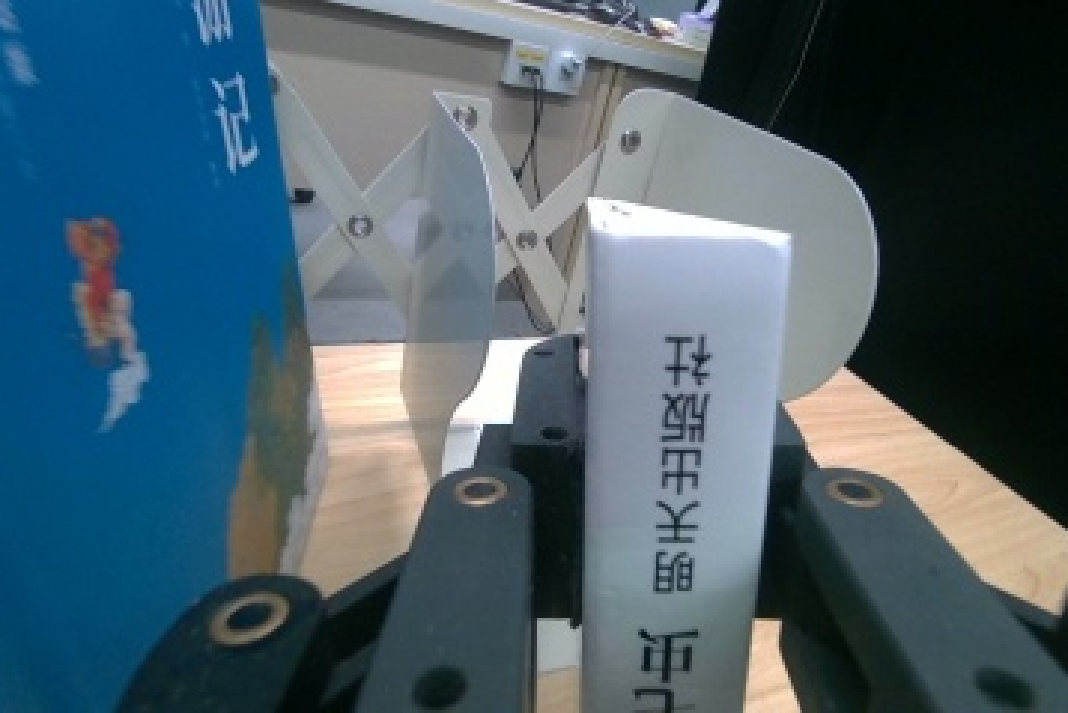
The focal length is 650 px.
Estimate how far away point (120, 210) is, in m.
0.11
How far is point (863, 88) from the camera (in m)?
1.29
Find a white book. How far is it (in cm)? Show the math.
Position in the image: (687, 272)
Opposite edges: (586, 456), (768, 460)
Size in pixels = √((768 - 586)² + (460 - 456)²) = 182 px
Physical size ≈ 1.9 cm
Depth = focal length × physical size / size in pixels = 650 × 1.9 / 182 = 6.8 cm
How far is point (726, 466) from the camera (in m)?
0.07
